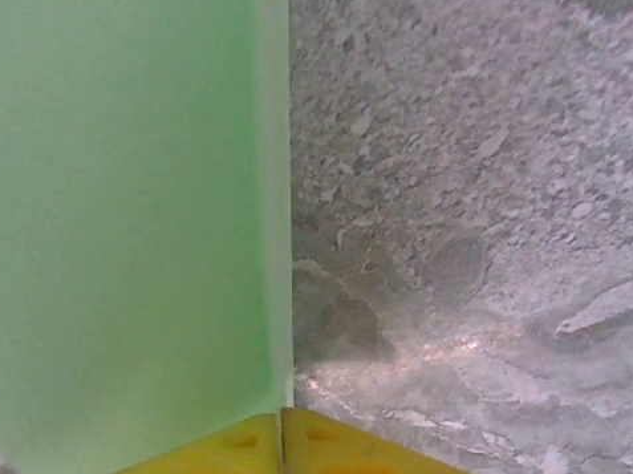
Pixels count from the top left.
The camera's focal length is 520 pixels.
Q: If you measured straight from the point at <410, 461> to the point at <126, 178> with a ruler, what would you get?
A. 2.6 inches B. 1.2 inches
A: A.
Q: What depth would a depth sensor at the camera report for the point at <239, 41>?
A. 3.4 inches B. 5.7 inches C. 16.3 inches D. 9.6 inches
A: A.
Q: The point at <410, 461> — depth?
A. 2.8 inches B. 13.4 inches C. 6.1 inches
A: A.
